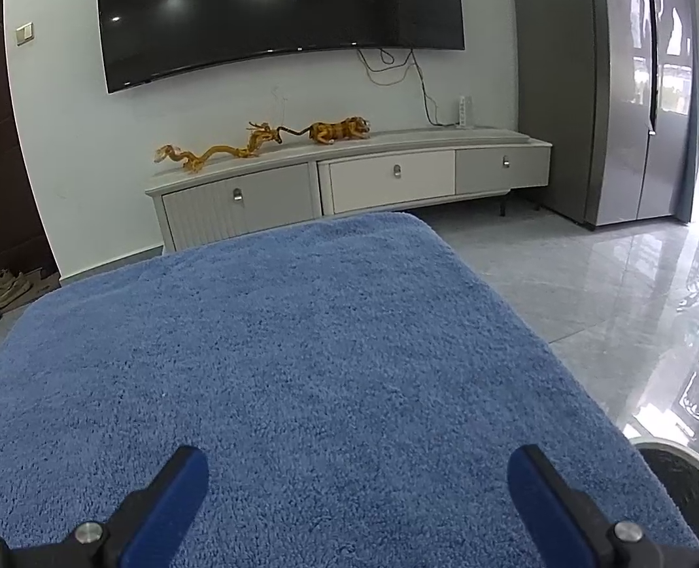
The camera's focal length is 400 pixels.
### By how much does the camera's distance to the point at 532,205 exceed its distance to the point at 480,497? Report lengths in metres. Use a full sentence.
The point at 532,205 is more remote from the camera than the point at 480,497 by 1.799 meters.

### By how much does the camera's distance to the point at 103,509 exceed its distance to the point at 562,557? Report lengths in metres. Use a full sentence.
The point at 103,509 is more remote from the camera than the point at 562,557 by 0.127 meters.

### By how much does the camera's distance to the point at 427,61 exceed its distance to the point at 274,260? Report lengths in metres. Use a full sentence.
The point at 427,61 is more remote from the camera than the point at 274,260 by 1.228 meters.

### How far from the camera would you say the point at 99,459 is? Report lengths in metres. Use a full sentence.
The camera sees the point at 99,459 at a depth of 0.227 meters.

### Estimate the true distance between the point at 274,260 and the point at 427,61. Report lengths in metres. Use a full sentence.
The point at 427,61 lies at a distance from the point at 274,260 of about 1.670 meters.

### What's the spatial distance between the point at 562,557 and the point at 99,459? Report lengths in metres. Use a full sentence.
From the point at 562,557 to the point at 99,459 it is 0.286 meters.

### How far is the point at 103,509 away from the point at 480,497? Report lengths in metres. Use a full sentence.
Measured point to point, the point at 103,509 and the point at 480,497 are 0.231 meters apart.

